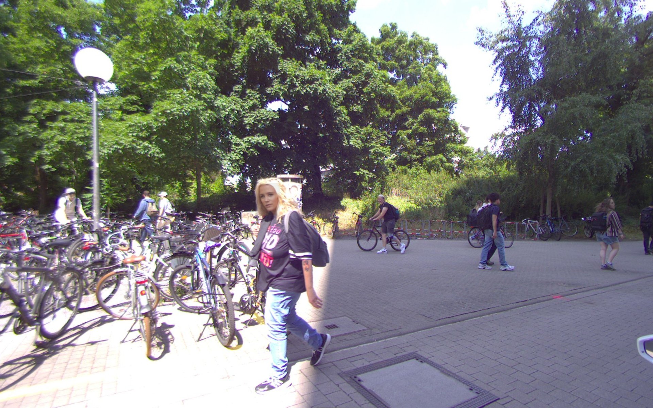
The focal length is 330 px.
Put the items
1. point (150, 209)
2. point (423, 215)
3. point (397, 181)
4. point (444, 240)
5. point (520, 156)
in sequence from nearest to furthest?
point (150, 209) < point (444, 240) < point (520, 156) < point (423, 215) < point (397, 181)

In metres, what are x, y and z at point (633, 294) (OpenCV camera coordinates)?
(5.30, 1.48, 5.84)

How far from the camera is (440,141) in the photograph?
27.8m

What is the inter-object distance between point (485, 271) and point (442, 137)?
79.5ft

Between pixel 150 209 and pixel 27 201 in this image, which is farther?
pixel 27 201

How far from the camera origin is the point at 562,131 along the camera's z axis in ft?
46.1

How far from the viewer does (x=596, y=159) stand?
14.1m

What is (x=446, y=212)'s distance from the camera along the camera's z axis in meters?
17.8

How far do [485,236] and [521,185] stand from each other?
1313cm

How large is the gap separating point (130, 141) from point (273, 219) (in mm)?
12372

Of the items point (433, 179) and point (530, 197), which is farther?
point (433, 179)

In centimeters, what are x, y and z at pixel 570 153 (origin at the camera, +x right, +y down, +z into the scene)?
(1065, -226, 1478)

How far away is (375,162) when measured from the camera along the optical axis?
21166 millimetres

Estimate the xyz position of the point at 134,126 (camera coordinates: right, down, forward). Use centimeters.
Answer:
(-846, -332, 1457)

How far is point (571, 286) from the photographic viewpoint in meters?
6.30

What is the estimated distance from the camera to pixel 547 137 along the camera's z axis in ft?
45.6

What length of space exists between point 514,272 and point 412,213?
10176 mm

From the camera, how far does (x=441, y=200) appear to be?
1994cm

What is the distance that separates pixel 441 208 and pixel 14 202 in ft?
106

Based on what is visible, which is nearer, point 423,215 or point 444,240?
point 444,240

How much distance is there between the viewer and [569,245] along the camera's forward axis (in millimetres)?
12638

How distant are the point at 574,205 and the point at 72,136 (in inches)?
1028

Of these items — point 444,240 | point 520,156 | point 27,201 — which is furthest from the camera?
point 27,201
